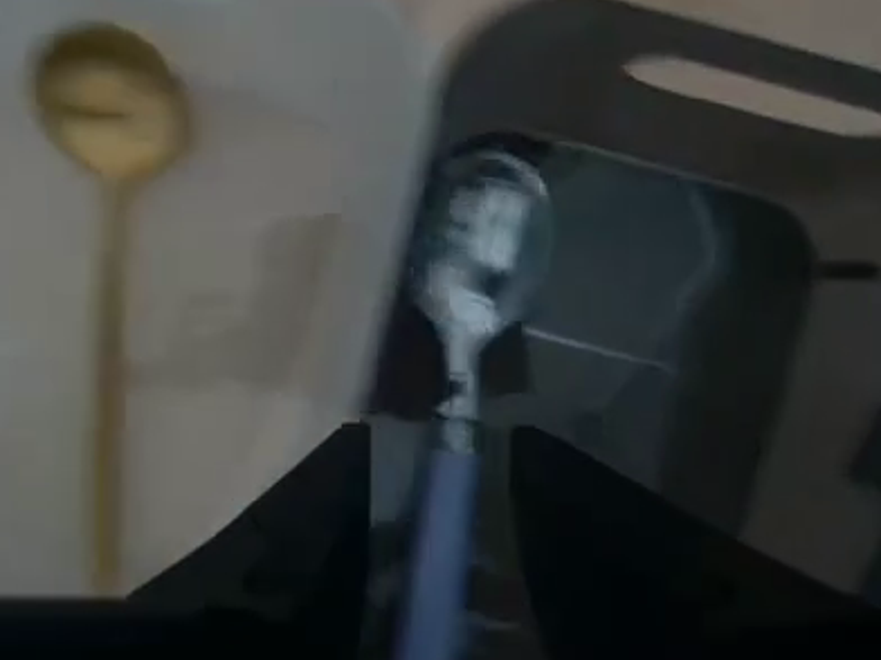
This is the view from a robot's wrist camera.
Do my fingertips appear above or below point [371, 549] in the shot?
above
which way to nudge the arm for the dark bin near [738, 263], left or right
right
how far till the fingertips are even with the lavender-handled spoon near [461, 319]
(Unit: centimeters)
9.7
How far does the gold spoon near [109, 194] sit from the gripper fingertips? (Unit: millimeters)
150
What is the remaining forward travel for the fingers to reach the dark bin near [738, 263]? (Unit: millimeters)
129
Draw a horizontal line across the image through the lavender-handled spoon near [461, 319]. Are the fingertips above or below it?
below
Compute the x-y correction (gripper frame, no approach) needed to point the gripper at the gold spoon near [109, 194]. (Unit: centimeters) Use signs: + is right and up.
[-9.1, 2.2]
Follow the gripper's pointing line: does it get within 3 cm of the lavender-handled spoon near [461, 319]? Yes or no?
yes
